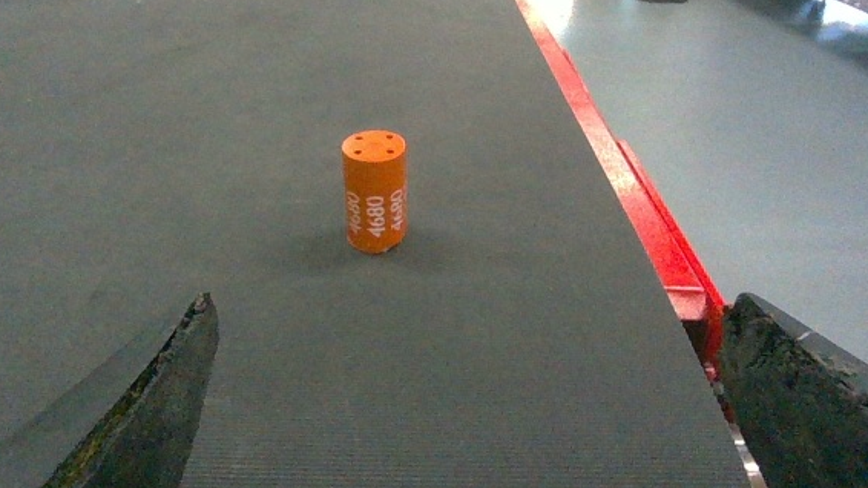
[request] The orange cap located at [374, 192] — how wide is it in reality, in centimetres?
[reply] about 4.3 cm
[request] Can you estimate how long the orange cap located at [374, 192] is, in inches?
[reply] about 3.5 in
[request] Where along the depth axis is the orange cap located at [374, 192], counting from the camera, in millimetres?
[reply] about 416 mm
